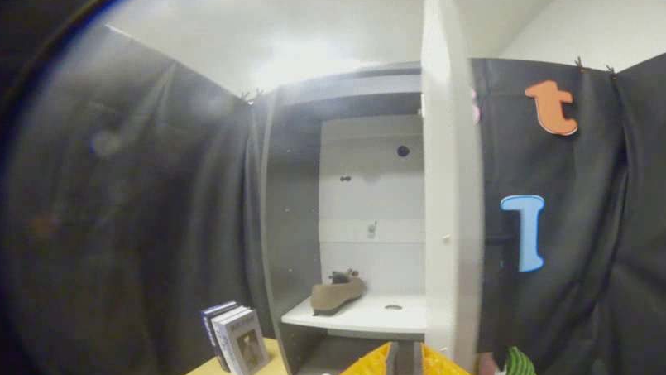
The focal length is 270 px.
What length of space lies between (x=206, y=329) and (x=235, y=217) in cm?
61.3

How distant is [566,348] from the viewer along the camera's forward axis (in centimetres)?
59.6

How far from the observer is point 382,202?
2.553ft

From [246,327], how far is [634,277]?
1342 mm

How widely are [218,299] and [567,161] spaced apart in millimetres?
1529

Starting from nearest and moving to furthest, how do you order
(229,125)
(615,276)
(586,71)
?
(615,276) → (586,71) → (229,125)

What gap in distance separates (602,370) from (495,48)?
8.900 feet

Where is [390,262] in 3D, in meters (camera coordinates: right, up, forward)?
(0.162, -0.245, 0.739)

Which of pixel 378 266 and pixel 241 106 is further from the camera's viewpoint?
pixel 241 106

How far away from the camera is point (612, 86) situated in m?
0.58

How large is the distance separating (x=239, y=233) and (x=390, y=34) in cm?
158.4

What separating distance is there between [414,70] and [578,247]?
849 mm

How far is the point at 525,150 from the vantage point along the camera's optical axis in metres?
0.79

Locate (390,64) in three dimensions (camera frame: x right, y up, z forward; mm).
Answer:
(102, 320, 545)

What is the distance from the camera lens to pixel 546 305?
26.15 inches

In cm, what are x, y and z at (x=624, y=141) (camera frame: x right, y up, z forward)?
(100.9, 28.5, 54.9)

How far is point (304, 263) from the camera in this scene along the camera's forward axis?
71.4 centimetres

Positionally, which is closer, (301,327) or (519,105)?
(301,327)

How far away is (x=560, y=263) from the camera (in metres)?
0.66

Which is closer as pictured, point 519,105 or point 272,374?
point 272,374

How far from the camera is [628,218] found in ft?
1.67

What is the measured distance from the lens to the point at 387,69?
1.763 ft

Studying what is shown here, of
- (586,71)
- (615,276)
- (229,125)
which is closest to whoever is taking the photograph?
(615,276)
